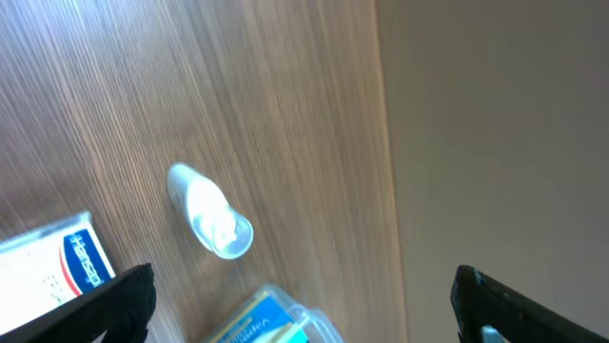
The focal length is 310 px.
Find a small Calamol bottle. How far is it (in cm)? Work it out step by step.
Location: (223, 229)
Opposite edges: (189, 226), (224, 195)
Size in pixels = √((224 − 189)² + (226 − 195)²) = 47 px
Physical size ≈ 3.5 cm
Distance = focal length × physical size ÷ size in pixels = 310 × 3.5 ÷ 47 = 23.1 cm
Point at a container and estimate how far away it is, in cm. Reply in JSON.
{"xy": [273, 319], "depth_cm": 33.8}
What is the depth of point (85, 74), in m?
0.261
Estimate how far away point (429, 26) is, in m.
0.377
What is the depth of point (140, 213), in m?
0.301
